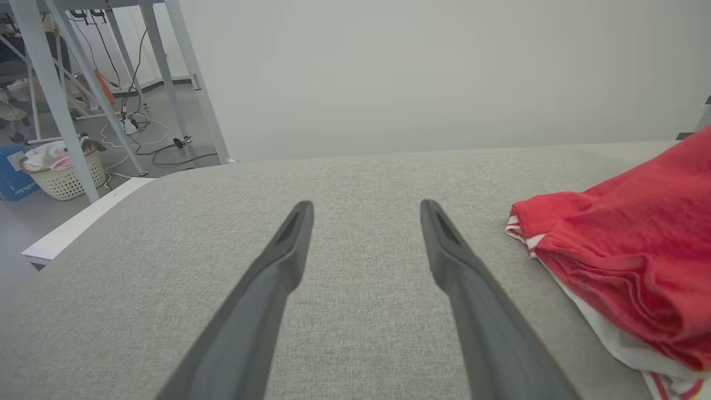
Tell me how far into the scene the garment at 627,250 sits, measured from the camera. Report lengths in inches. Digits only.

7.7

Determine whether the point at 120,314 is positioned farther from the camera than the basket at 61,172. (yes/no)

no

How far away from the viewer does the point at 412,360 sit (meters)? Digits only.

0.176

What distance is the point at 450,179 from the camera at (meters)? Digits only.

0.345

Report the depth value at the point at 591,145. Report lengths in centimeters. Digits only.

43.0

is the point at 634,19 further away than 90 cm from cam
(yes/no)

no

